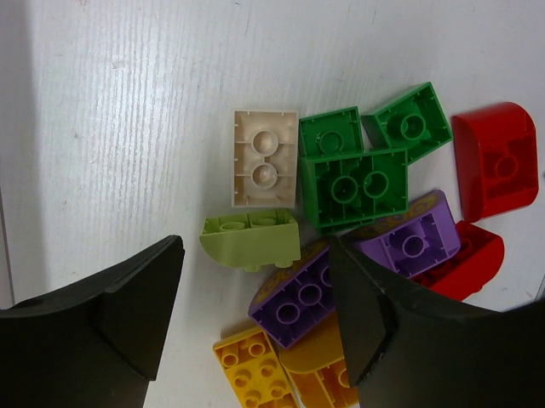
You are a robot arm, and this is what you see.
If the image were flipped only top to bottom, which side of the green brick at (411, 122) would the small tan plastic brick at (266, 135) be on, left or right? left
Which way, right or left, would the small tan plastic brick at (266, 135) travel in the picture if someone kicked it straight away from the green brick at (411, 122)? left
